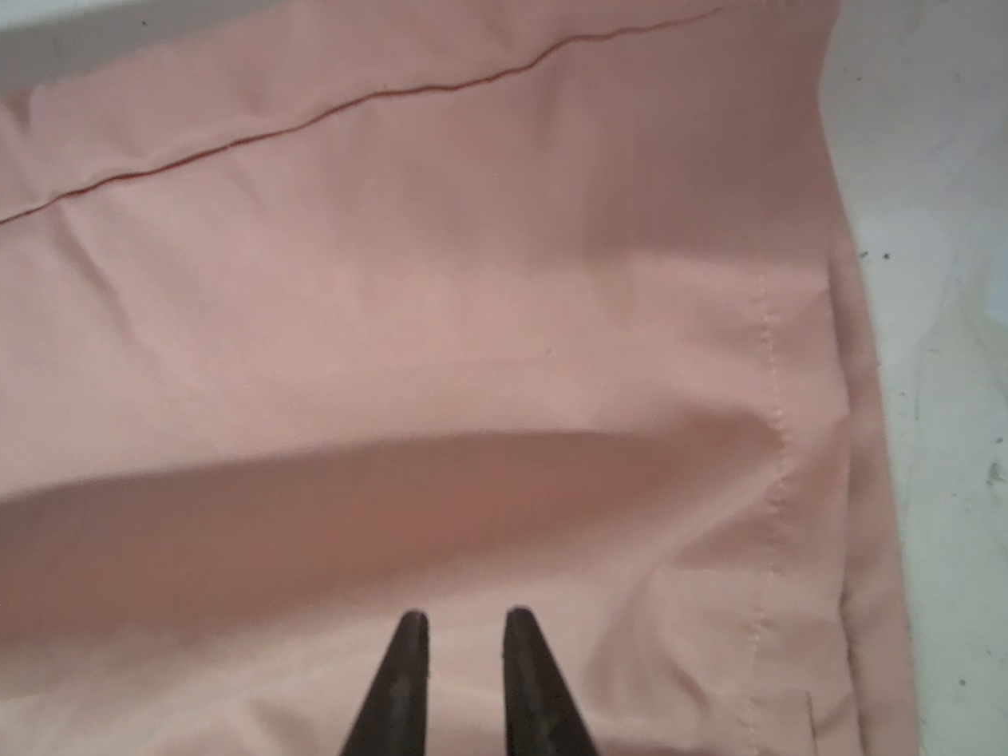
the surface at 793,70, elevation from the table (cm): 0.0
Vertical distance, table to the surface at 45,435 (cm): 2.9
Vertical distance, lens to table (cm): 17.3
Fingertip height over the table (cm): 9.1
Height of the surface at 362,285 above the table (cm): 2.0
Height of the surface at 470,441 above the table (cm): 1.6
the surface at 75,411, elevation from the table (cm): 2.8
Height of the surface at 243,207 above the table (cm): 1.9
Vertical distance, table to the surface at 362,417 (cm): 1.9
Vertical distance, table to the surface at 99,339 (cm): 2.7
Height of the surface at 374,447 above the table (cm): 1.9
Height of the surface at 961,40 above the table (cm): 0.0
